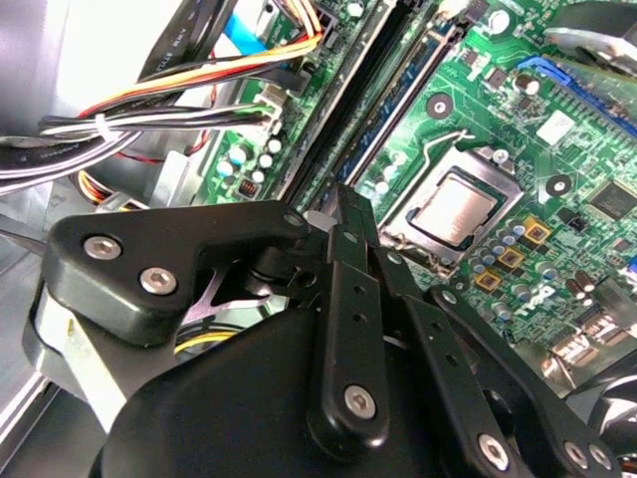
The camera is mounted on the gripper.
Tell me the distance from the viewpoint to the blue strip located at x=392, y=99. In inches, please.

6.4

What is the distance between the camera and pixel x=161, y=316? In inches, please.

2.8

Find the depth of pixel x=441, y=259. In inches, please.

8.6

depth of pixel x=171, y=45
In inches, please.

4.8

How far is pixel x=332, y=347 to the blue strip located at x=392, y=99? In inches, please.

4.7

